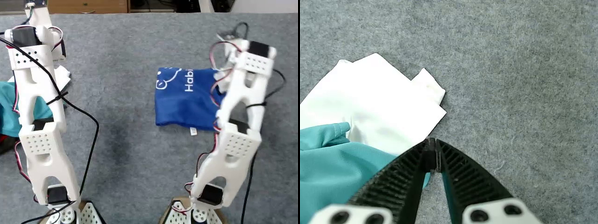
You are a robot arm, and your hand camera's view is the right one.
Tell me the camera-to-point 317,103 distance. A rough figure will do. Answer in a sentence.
Point 317,103 appears at a camera distance of 0.23 metres.

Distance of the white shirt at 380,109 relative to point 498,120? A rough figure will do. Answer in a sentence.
The Euclidean distance from point 498,120 to the white shirt at 380,109 measures 0.13 metres.

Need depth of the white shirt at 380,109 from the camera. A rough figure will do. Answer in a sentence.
The range from the camera to the white shirt at 380,109 is 0.23 metres.

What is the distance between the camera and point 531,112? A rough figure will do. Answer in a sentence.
The depth of point 531,112 is 0.25 metres.

